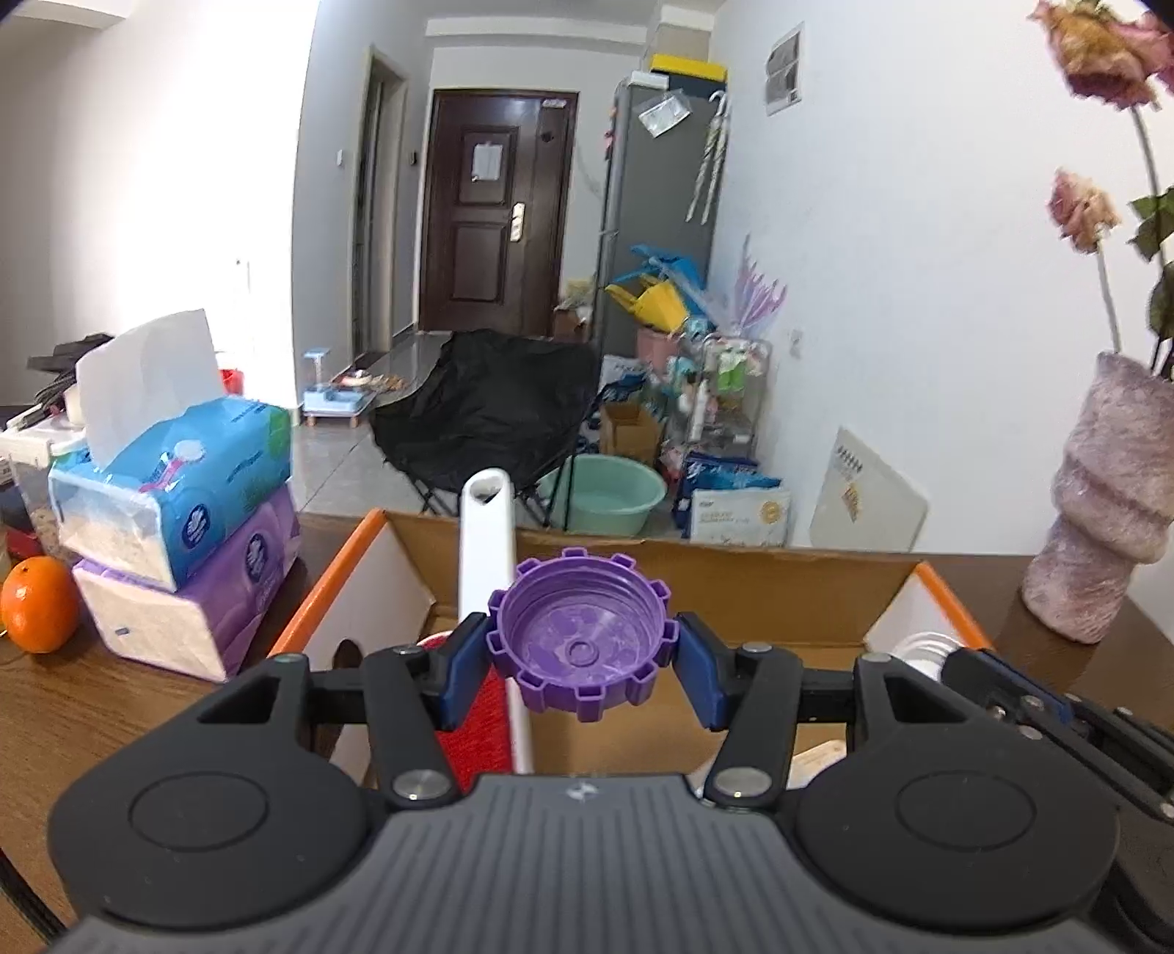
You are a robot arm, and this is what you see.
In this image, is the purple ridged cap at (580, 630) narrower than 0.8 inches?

no

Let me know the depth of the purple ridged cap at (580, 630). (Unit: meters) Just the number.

0.149

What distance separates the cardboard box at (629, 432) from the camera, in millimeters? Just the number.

2088

